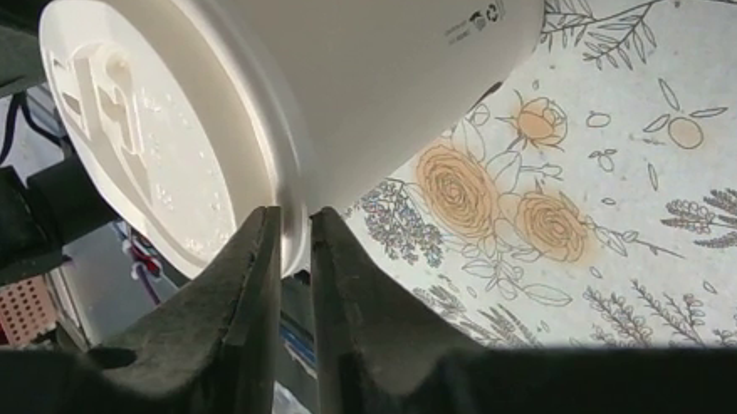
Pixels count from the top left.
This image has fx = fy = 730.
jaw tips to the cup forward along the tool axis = 2.2 centimeters.
